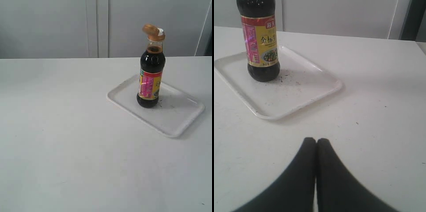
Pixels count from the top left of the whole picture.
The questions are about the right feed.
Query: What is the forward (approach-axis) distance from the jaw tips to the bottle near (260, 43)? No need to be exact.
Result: 31 centimeters.
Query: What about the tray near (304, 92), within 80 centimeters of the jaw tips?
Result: Yes.
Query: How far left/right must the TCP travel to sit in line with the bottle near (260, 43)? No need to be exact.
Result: 10 centimeters left.
